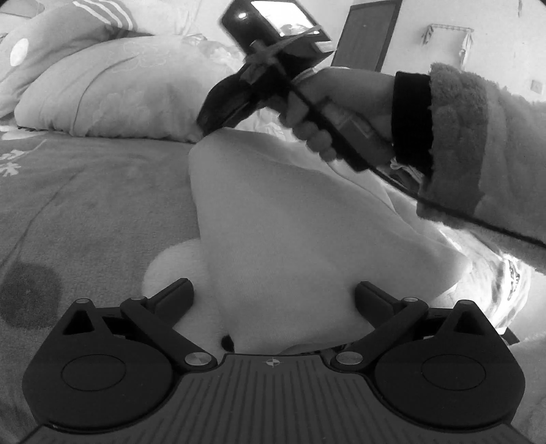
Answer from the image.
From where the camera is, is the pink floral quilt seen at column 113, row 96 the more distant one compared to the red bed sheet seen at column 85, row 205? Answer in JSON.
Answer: {"result": true}
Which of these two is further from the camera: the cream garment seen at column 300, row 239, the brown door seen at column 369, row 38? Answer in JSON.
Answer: {"result": "brown door"}
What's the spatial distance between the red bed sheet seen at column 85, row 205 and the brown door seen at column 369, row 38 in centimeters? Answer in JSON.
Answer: {"result_cm": 284.8}
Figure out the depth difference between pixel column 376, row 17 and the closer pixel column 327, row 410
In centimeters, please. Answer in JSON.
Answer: {"result_cm": 177.6}
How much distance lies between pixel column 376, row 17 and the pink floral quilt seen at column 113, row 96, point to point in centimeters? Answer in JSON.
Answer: {"result_cm": 278.8}
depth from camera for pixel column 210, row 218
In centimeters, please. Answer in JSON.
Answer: {"result_cm": 17.3}
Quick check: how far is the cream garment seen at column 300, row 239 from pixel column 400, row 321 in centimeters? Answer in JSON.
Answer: {"result_cm": 9.4}
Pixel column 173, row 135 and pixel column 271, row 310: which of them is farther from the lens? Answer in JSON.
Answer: {"result": "pixel column 173, row 135"}
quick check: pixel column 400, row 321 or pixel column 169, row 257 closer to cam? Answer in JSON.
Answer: {"result": "pixel column 400, row 321"}
